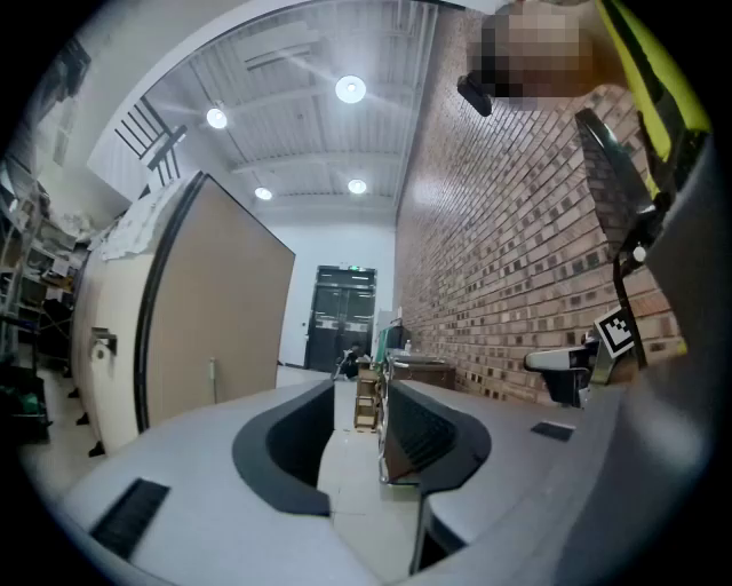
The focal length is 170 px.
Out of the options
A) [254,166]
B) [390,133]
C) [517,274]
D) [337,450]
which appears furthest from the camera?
[254,166]

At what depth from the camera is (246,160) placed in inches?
156.34

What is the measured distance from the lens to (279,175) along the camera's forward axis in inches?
186.29

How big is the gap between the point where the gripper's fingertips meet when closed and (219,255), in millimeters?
946

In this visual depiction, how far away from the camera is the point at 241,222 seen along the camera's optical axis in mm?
791

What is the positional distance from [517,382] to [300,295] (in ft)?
18.60

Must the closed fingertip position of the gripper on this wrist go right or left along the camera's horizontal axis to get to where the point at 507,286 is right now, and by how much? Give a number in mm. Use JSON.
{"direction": "right", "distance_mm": 766}

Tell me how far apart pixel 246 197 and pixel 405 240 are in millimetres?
5713

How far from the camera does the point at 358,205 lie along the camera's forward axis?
576.4cm

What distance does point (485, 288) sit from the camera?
1.00 meters

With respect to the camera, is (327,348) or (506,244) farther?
(327,348)

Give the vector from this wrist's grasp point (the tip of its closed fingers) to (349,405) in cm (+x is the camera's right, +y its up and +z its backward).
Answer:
(-32.5, -201.9, -271.8)

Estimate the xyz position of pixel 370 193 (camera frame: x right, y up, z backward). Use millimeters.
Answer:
(117, 3541, -5666)

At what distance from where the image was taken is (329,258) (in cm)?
565.8

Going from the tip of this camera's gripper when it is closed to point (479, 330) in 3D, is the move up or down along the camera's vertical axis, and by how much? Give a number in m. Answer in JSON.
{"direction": "down", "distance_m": 0.197}

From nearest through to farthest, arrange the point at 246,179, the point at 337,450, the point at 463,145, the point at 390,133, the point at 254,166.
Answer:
the point at 463,145, the point at 337,450, the point at 390,133, the point at 254,166, the point at 246,179

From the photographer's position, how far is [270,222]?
5.73 metres

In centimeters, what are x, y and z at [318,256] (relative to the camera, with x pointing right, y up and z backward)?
(-162.9, 122.0, -564.6)

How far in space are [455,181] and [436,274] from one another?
3.304ft

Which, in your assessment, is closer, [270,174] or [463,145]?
[463,145]

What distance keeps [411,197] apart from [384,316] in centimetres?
298.4

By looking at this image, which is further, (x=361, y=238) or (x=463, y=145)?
(x=361, y=238)

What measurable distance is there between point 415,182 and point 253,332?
3657 millimetres

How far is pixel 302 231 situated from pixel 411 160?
4152mm

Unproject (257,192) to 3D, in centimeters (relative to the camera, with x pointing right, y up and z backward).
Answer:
(-324.9, 299.6, -422.9)

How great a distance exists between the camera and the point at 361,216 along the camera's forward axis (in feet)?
19.21

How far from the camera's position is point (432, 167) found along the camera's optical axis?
2.02 metres
